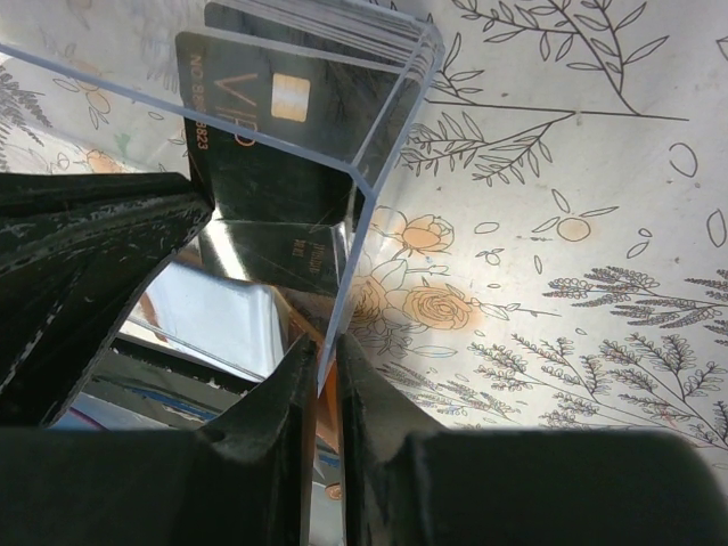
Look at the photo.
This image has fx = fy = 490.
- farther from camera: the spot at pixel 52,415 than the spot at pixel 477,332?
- No
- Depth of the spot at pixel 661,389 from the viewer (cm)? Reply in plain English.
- The spot at pixel 661,389 lies at roughly 19cm from the camera.
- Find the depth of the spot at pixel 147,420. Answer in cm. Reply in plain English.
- The distance from the camera to the spot at pixel 147,420 is 47cm.
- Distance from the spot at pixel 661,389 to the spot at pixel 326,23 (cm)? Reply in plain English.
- Measured point to point, the spot at pixel 326,23 and the spot at pixel 661,389 are 18cm apart.
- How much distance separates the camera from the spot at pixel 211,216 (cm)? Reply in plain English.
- Relative to the camera, the spot at pixel 211,216 sits at a depth of 15cm.
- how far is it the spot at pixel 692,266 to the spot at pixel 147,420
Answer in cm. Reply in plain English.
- The spot at pixel 692,266 and the spot at pixel 147,420 sit about 46cm from each other.
